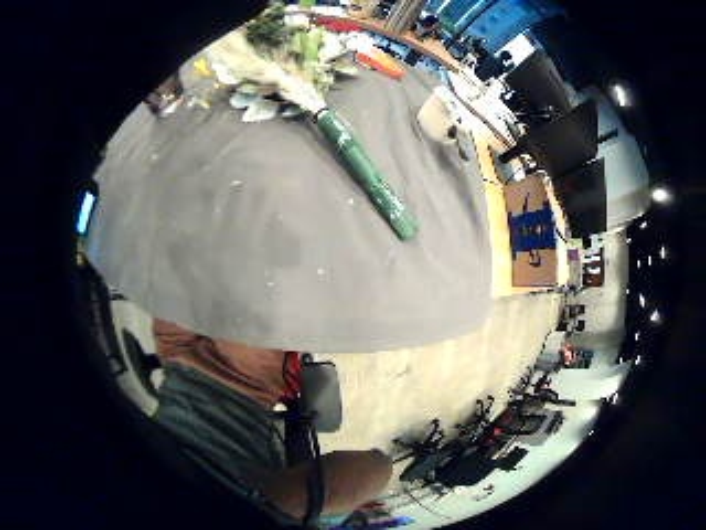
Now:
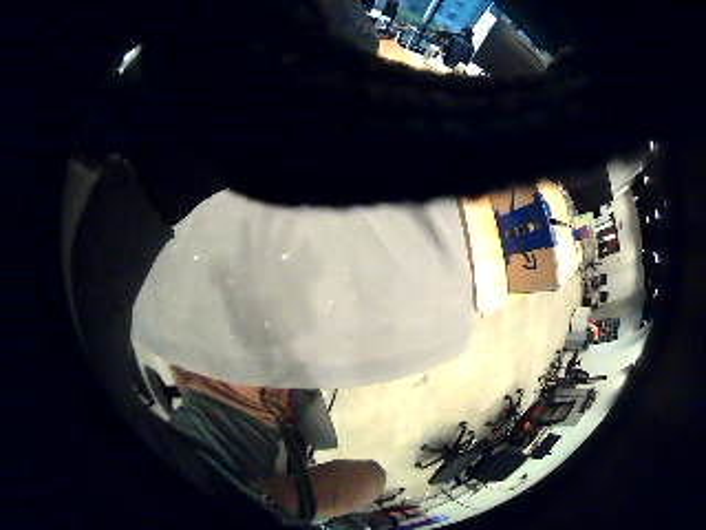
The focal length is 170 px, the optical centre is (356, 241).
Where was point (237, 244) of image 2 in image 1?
[292, 173]
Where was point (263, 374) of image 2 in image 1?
[297, 330]
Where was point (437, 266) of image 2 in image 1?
[470, 240]
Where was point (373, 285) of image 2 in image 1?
[423, 244]
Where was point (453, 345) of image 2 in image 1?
[475, 317]
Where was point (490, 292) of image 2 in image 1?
[498, 282]
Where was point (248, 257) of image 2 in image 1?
[304, 189]
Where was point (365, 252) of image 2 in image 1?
[418, 211]
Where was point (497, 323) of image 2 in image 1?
[480, 326]
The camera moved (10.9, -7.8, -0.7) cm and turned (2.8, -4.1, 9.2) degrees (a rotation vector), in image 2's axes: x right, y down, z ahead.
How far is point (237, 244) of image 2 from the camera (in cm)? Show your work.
In image 1: (292, 173)
Lens distortion: too large to triangulate
Estimated depth ≈ 25.1 cm
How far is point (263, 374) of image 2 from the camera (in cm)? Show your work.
In image 1: (297, 330)
Lens distortion: too large to triangulate
Estimated depth ≈ 21.1 cm
